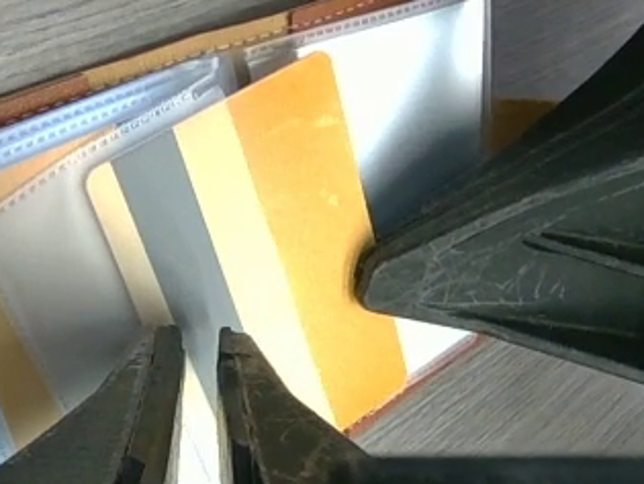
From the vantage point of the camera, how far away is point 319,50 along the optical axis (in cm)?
15.7

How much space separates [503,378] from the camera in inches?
10.29

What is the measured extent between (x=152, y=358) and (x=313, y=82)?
6.5cm

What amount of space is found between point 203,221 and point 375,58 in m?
0.051

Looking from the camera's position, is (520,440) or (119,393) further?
(520,440)

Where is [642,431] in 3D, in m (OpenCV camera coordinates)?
(0.132, 0.079, 0.353)

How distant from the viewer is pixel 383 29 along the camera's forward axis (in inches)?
6.57

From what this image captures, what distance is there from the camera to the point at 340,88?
16.2 centimetres

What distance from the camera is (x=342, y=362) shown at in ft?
0.593

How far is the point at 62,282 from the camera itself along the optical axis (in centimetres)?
12.9

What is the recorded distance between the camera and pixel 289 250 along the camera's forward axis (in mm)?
162

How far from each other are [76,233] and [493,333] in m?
0.094

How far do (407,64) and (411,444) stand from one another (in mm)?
112

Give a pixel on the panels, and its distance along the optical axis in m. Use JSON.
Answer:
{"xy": [303, 225], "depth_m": 0.163}

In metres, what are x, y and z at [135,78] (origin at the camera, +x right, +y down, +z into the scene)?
(-0.032, -0.028, 0.135)

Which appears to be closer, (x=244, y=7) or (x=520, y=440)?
(x=244, y=7)

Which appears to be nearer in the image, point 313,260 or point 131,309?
point 131,309

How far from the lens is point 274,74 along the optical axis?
0.491 feet
